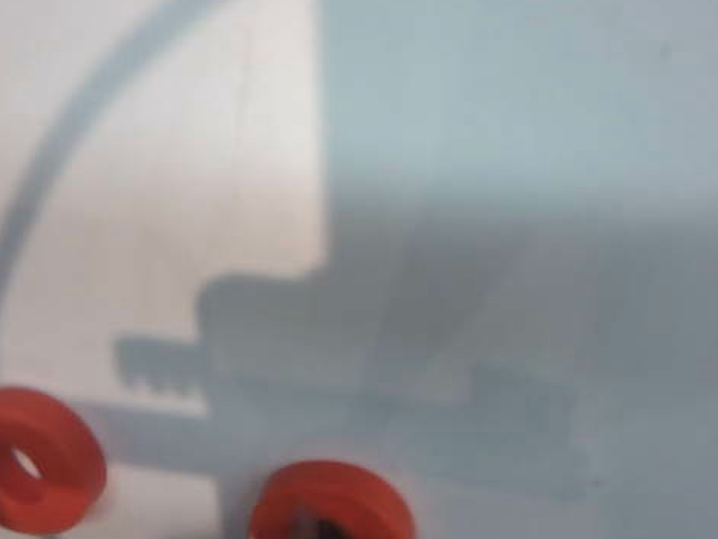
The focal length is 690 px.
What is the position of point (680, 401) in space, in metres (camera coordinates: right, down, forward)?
(0.039, 0.016, 0.083)

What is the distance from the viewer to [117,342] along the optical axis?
3.77 inches

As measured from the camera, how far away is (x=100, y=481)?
10.7 cm

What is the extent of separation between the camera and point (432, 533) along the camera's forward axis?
9.9 centimetres

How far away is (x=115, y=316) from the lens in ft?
0.308

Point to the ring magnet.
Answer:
(334, 525)

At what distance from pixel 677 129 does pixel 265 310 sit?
0.170 ft

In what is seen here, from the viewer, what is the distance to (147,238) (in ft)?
0.288

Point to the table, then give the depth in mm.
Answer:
(685, 212), 74 mm

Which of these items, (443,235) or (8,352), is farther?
(8,352)

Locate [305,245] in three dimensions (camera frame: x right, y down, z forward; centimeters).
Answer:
(-0.6, -0.3, 8.4)

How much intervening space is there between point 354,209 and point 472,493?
0.142 feet

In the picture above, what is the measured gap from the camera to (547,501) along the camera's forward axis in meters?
0.093

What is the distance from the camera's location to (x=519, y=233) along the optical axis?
0.256 feet

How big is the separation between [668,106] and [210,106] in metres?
0.049

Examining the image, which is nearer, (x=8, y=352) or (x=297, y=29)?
(x=297, y=29)

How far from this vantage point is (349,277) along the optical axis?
0.085m

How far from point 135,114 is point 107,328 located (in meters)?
0.030
